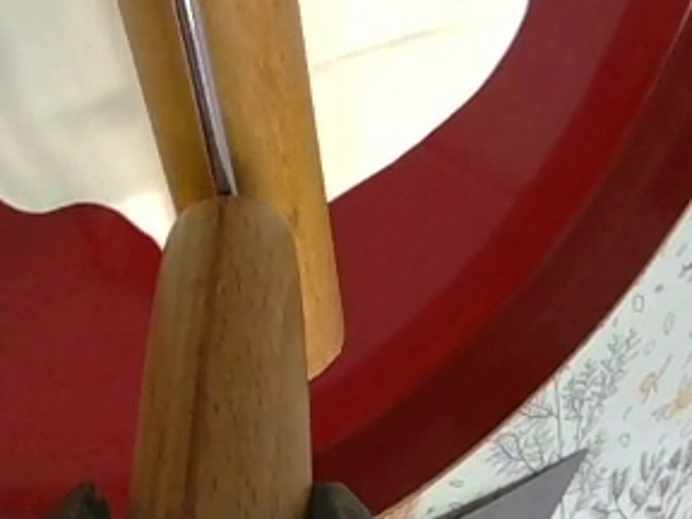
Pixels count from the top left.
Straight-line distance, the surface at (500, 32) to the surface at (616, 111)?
0.086 m.

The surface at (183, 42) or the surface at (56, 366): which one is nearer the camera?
The surface at (183, 42).

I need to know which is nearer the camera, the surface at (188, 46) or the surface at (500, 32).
The surface at (188, 46).

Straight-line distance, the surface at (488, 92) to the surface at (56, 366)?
0.132 m.

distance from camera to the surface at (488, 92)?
0.279 m.

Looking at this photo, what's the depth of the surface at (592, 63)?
0.302 m.

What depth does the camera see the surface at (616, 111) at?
0.311 m.

